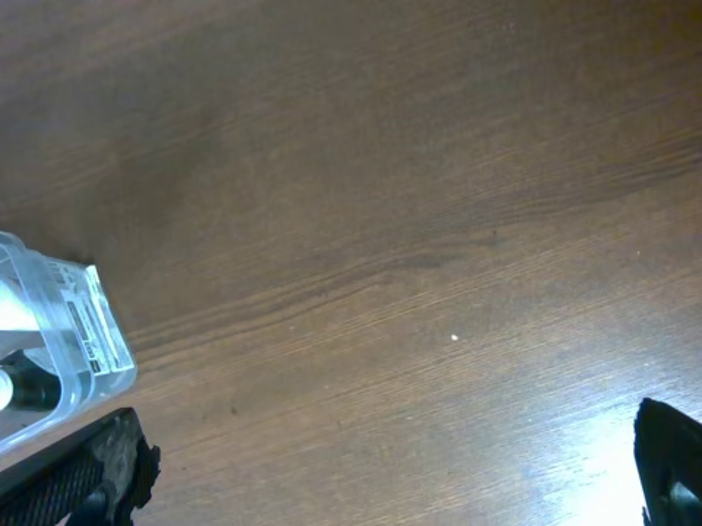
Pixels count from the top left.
What's the depth of point (95, 214) in this frame (inches)? Digits only. 16.6
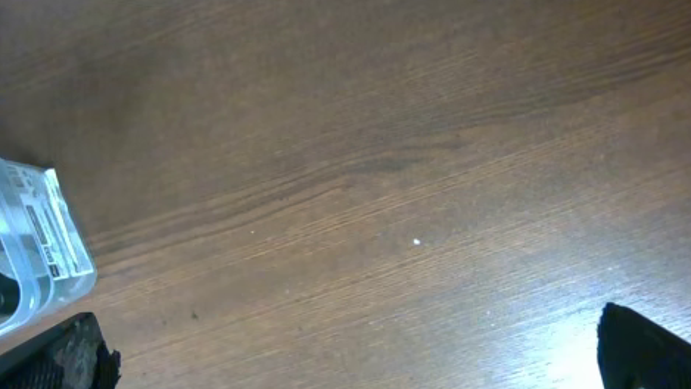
What's the depth of point (690, 235) in this frame (inches)? Digits only. 15.2
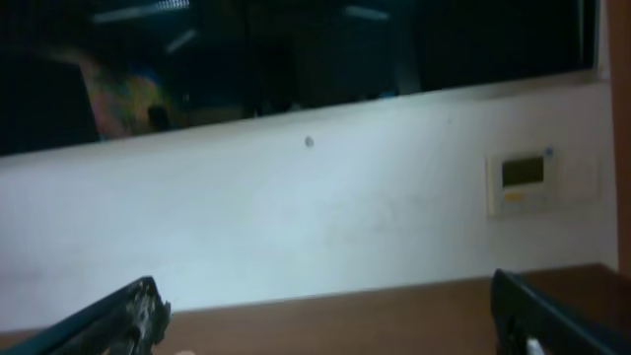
What's the depth of point (555, 77) in this frame (inches)? Digits only. 23.2
